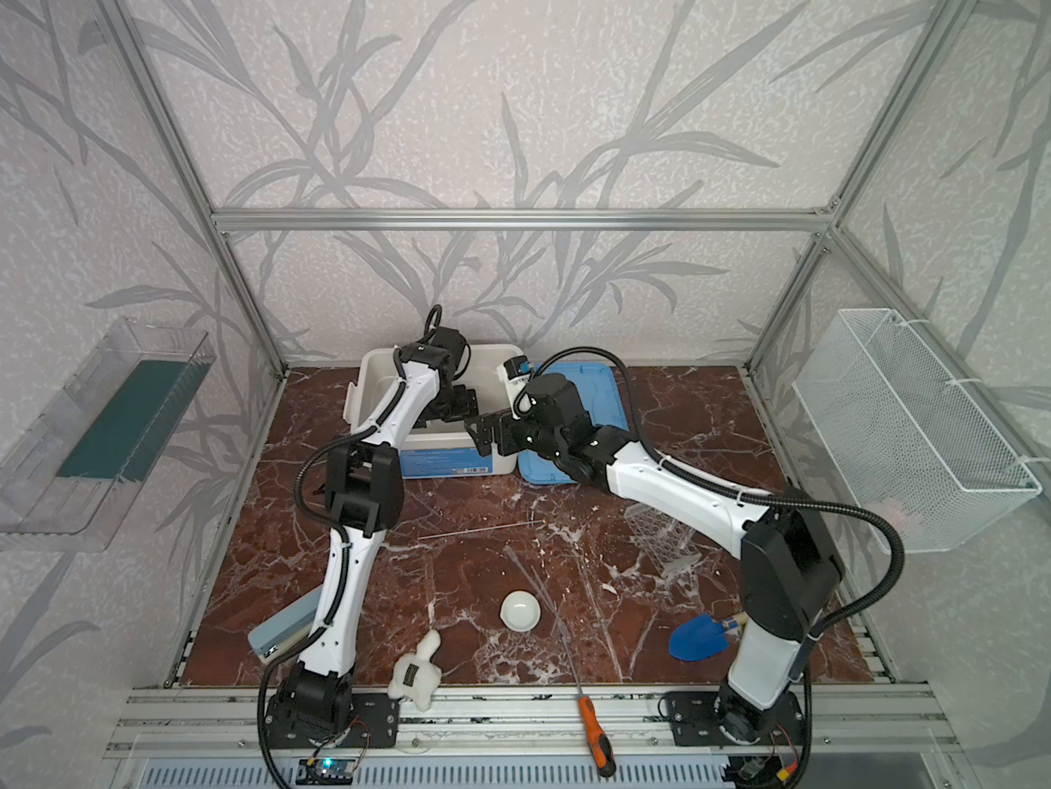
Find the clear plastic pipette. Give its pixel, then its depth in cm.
(508, 549), 93.1 cm
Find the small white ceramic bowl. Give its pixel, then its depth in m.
(520, 612), 0.847 m
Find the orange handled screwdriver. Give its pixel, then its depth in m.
(603, 755), 0.702 m
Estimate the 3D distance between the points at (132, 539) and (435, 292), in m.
0.73
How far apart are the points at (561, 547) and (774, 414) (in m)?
0.65
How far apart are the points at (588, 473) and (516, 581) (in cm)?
35.7
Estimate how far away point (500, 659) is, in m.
0.81
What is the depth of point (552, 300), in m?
1.15
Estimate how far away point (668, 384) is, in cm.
120.2
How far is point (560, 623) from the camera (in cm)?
84.7
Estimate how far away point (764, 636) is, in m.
0.55
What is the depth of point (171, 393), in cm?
68.9
